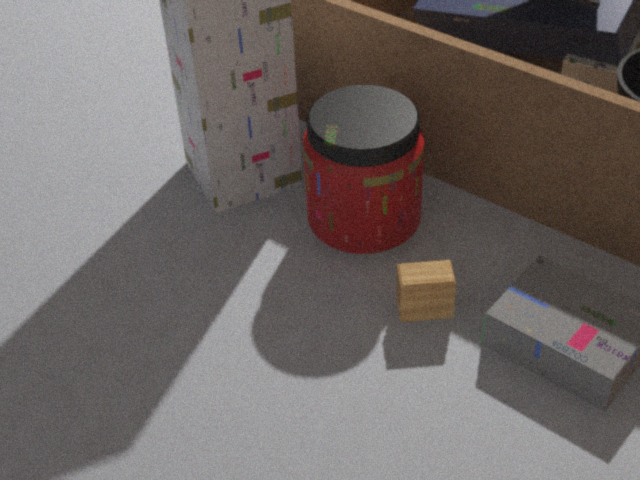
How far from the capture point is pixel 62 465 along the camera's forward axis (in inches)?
22.90

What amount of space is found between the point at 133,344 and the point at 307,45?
269mm

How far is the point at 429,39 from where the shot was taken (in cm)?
68.2

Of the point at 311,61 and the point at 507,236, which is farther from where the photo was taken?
the point at 311,61

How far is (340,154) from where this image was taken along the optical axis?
0.64 metres

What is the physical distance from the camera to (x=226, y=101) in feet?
2.23

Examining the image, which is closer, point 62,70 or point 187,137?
point 187,137

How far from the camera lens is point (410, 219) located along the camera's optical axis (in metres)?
0.69

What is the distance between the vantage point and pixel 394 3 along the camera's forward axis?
911 millimetres

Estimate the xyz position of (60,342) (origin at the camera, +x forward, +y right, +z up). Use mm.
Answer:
(652, -170, -67)

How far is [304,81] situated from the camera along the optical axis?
78.8cm

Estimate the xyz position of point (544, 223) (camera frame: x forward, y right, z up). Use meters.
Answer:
(0.714, 0.161, 0.012)

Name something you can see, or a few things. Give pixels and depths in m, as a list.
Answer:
- block [425, 291]: 0.633 m

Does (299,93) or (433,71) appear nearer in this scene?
(433,71)

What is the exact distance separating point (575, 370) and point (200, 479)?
0.750ft

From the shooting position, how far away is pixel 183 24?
63.9 cm

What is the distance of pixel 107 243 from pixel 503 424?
1.020 feet

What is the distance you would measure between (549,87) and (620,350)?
0.17 metres
